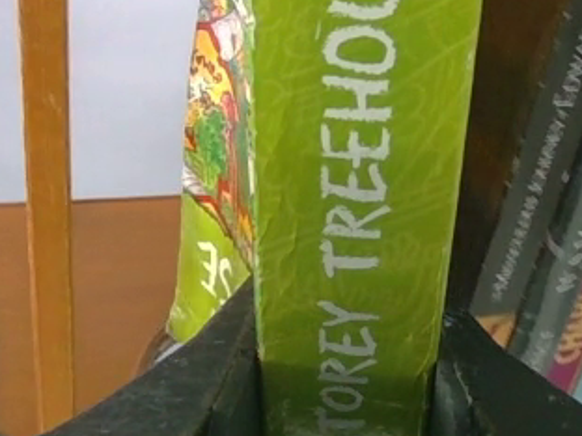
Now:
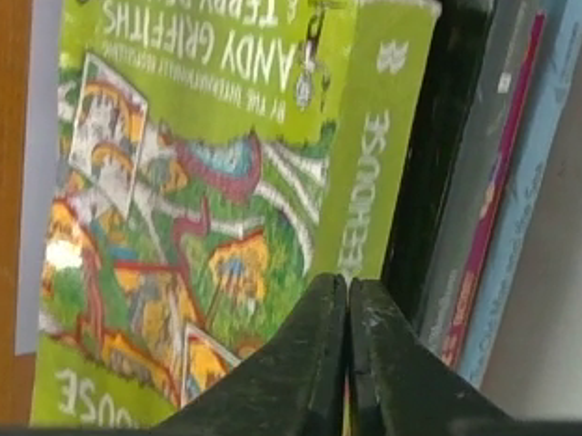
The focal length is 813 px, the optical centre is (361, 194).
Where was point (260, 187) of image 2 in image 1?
hidden
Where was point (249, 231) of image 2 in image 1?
hidden
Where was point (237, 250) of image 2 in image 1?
hidden
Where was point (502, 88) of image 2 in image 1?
out of view
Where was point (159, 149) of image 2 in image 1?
out of view
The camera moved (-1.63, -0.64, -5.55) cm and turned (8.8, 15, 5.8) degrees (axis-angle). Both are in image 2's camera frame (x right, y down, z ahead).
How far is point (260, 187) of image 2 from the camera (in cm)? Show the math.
Match in image 1: hidden, so can't triangulate
Estimated depth ≈ 18.9 cm
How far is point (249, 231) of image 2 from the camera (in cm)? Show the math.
Match in image 1: hidden, so can't triangulate
Estimated depth ≈ 19.5 cm
